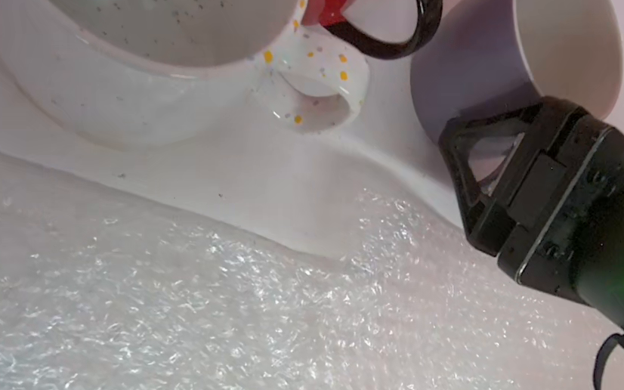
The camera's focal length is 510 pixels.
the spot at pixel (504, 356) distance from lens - 298 mm
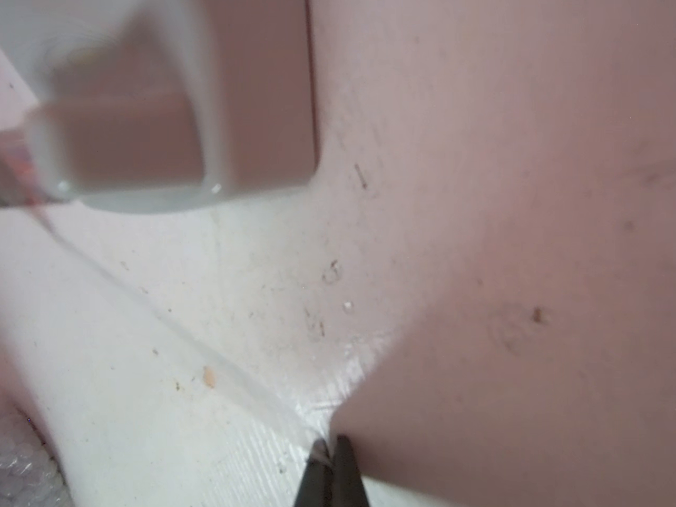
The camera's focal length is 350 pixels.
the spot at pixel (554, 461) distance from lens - 72 mm
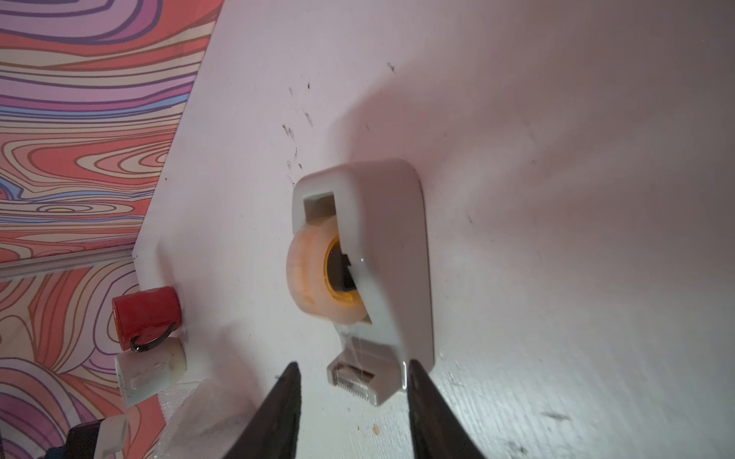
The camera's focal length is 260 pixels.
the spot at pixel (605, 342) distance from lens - 103 mm
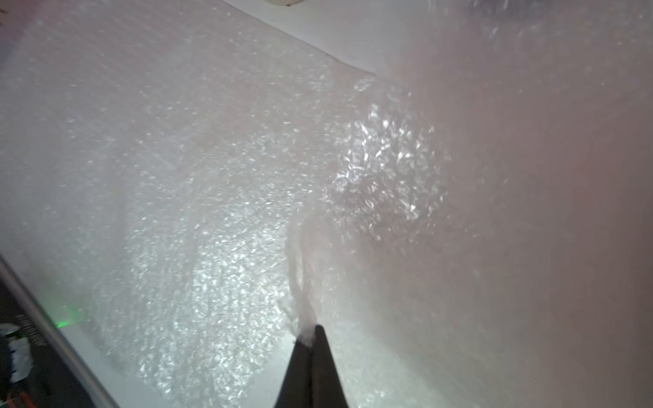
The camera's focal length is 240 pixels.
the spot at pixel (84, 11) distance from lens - 255 mm
